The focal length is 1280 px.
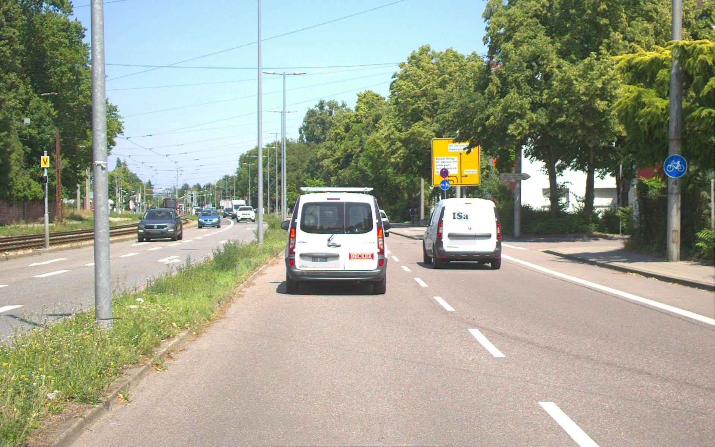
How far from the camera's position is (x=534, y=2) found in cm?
6147

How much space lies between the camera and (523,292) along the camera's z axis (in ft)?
77.5

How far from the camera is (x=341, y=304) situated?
2015 cm

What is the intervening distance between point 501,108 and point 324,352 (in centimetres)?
4683

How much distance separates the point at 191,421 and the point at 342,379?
8.40ft

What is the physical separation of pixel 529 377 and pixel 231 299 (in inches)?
317

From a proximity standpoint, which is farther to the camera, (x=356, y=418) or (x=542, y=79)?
(x=542, y=79)

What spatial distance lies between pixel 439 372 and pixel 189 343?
3130mm

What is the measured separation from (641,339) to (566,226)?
4744 cm

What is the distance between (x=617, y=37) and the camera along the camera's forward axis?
58.9 meters

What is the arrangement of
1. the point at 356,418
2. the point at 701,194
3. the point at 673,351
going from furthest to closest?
the point at 701,194 > the point at 673,351 > the point at 356,418

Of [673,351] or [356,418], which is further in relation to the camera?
[673,351]

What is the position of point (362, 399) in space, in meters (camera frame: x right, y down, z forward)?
(0.06, 1.45, 10.30)

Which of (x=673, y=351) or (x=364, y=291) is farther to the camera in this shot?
(x=364, y=291)

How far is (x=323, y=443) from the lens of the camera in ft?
27.5

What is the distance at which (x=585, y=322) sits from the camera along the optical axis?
1745 cm

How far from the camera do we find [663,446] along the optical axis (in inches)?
327

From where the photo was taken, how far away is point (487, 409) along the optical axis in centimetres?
980

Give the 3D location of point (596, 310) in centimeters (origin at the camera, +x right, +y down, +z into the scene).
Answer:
(371, 139, 1961)

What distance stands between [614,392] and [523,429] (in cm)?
206

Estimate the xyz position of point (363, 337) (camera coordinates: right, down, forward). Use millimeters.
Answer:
(95, 1392, 15072)

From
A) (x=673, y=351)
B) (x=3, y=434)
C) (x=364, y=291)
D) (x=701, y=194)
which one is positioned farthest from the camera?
(x=701, y=194)

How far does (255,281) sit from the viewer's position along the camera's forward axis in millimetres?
24367
